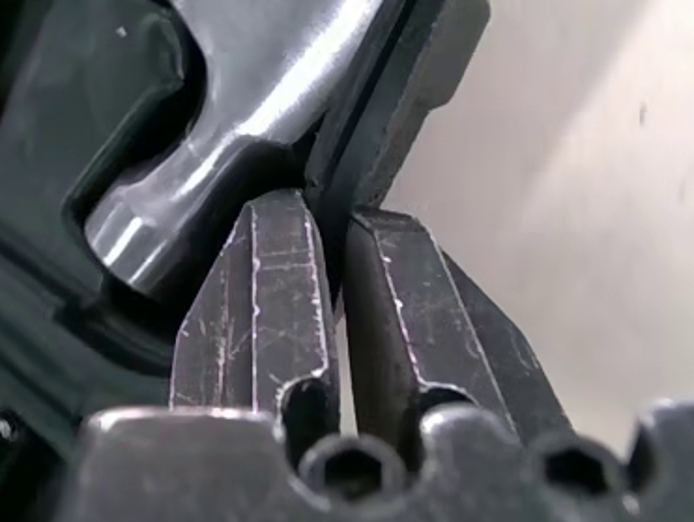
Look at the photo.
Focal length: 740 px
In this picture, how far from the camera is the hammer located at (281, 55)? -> 9.2 cm
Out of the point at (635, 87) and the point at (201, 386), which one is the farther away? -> the point at (635, 87)
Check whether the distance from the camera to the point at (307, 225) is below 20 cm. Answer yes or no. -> yes
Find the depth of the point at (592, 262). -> 14.4 cm
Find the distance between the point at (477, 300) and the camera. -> 7.3 cm
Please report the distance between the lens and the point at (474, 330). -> 6.7 cm
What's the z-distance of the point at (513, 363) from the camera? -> 6.6 cm
